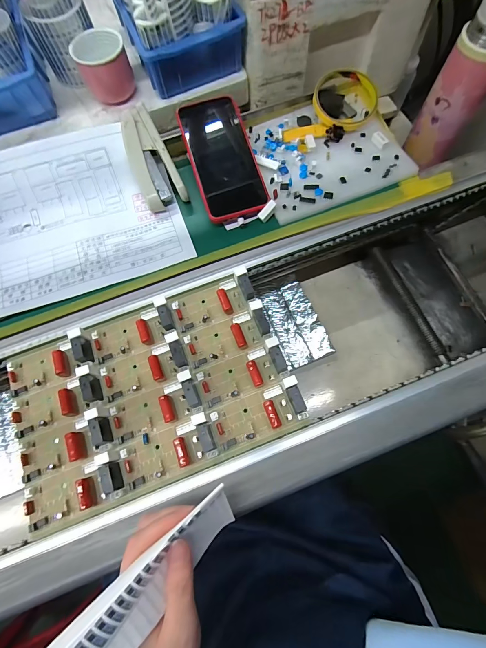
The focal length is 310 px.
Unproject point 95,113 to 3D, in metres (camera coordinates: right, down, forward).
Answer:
(-0.190, -0.271, 0.404)

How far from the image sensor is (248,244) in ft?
1.242

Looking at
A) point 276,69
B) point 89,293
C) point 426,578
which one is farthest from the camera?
point 426,578

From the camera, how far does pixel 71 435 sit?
305 mm

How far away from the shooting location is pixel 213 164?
479 millimetres

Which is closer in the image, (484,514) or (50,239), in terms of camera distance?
(50,239)

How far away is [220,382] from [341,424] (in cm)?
12.8

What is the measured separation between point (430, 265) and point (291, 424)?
0.346 m

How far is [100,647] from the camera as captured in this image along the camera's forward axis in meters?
0.188

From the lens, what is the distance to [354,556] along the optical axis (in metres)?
0.390

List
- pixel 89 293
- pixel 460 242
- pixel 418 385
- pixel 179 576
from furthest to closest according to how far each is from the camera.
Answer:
1. pixel 460 242
2. pixel 89 293
3. pixel 418 385
4. pixel 179 576

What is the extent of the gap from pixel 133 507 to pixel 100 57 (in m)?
0.493

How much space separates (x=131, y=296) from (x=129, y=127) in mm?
198

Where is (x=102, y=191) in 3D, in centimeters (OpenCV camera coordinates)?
(-17.9, -16.8, 39.8)

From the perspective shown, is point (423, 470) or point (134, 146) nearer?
point (134, 146)

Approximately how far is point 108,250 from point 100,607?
0.326 metres

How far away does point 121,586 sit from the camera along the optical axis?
0.636 feet

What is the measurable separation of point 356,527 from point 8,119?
68.5 centimetres

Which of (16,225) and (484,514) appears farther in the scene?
(484,514)

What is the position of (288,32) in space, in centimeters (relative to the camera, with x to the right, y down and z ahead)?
(5.5, -35.2, 38.0)

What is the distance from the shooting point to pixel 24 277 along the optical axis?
36.0cm

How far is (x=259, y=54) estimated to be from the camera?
15.35 inches

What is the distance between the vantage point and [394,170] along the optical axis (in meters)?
0.387
